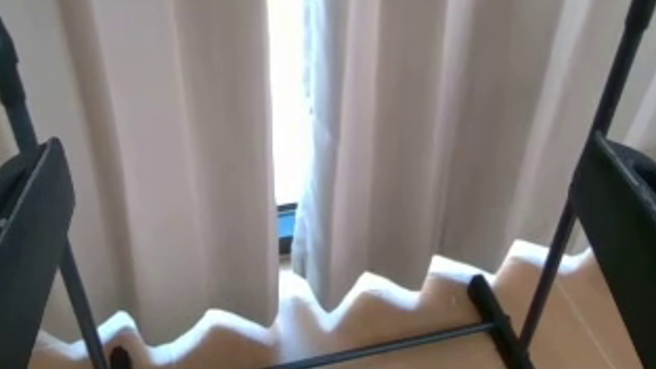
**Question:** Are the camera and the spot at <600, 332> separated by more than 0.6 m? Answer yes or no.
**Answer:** yes

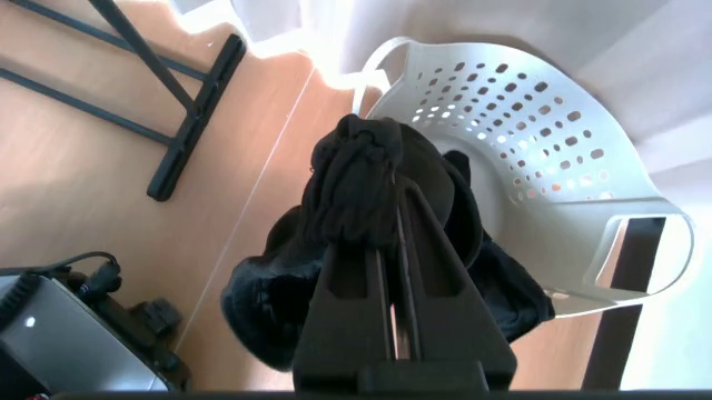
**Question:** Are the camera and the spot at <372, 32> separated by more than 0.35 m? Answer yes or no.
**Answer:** yes

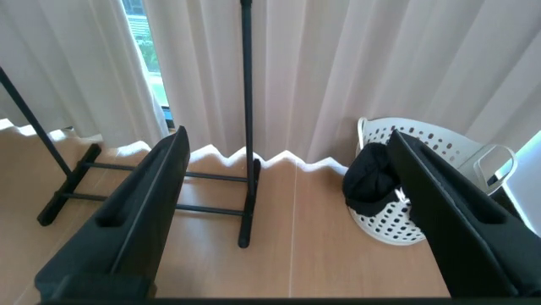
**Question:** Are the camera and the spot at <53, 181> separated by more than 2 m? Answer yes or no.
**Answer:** no

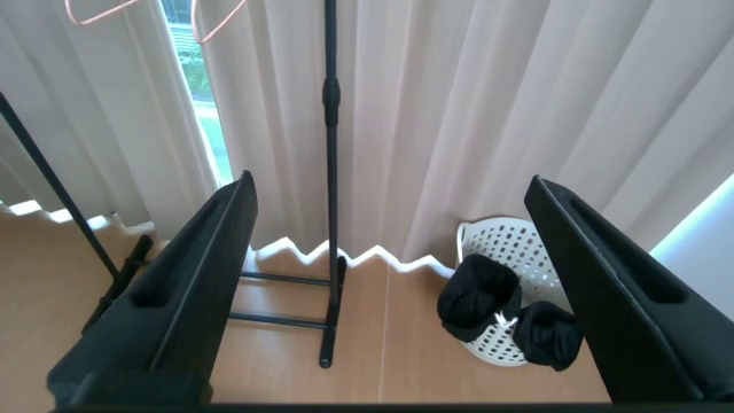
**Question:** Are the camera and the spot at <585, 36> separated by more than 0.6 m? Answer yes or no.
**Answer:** yes

